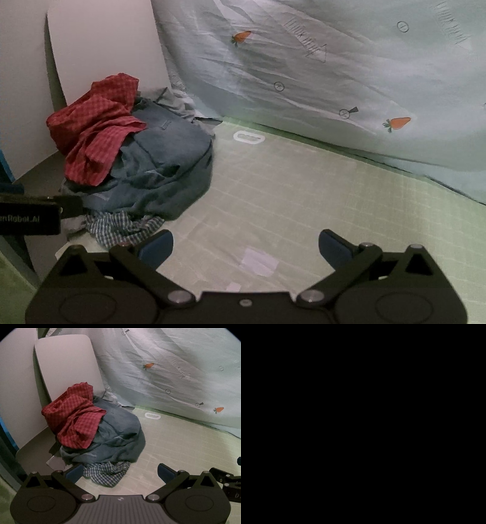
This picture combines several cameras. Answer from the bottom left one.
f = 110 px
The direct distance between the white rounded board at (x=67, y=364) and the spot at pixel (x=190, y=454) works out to 72.7 centimeters.
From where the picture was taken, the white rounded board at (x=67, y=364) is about 44.4 centimeters away.
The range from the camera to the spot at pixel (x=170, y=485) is 7.0 centimeters.
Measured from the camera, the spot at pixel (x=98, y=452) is 39.7 centimeters away.
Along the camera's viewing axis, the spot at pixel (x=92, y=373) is 59.1 centimeters out.
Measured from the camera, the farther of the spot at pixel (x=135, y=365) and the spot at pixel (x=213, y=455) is the spot at pixel (x=135, y=365).
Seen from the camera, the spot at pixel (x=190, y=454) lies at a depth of 41.4 centimeters.
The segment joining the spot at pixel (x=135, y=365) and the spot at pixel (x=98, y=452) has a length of 50.4 centimeters.
